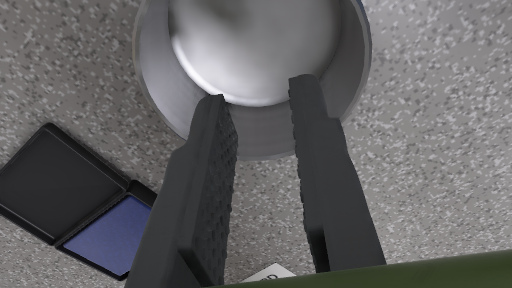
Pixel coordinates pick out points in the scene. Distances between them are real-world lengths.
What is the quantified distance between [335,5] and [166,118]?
0.107 m

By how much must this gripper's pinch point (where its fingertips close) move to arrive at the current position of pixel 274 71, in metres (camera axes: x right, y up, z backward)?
(0.009, 0.022, -0.060)

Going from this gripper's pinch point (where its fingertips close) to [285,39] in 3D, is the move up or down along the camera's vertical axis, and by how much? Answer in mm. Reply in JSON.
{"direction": "up", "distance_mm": 38}

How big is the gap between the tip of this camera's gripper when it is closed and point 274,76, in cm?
6.6

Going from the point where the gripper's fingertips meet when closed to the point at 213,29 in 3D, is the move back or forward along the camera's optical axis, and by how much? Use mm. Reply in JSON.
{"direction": "forward", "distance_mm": 46}

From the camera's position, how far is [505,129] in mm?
231

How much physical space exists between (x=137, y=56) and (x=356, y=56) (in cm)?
9.9

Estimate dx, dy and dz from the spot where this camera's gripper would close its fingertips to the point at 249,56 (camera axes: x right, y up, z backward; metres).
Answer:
(-0.006, 0.029, -0.055)

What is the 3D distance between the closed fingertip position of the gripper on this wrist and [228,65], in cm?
6.7

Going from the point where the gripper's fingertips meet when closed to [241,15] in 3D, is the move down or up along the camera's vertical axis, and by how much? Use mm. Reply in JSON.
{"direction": "up", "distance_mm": 48}

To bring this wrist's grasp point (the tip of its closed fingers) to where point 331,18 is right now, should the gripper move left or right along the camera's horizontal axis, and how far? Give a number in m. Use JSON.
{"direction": "right", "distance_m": 0.039}

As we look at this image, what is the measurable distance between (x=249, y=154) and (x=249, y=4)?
0.081 meters

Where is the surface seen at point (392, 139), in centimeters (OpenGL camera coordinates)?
(9.6, 0.3, -23.8)

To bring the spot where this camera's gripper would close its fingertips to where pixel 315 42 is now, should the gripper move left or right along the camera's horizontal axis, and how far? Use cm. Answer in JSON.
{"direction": "right", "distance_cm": 3.2}

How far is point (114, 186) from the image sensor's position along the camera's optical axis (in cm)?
25.9

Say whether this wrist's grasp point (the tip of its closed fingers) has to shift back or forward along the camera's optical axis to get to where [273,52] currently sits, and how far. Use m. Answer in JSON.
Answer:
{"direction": "forward", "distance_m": 0.053}

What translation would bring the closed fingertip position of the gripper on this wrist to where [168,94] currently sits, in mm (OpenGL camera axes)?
(-48, 3, -31)

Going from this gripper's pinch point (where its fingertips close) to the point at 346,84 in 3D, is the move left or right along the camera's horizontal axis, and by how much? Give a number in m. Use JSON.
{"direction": "right", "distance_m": 0.043}

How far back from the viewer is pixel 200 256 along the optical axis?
78mm

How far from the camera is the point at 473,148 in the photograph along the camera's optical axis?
0.792 feet
